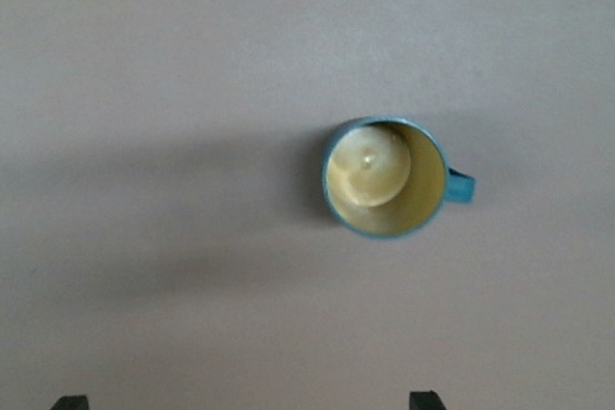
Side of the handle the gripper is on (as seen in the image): left
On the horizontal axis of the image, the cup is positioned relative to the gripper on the right.
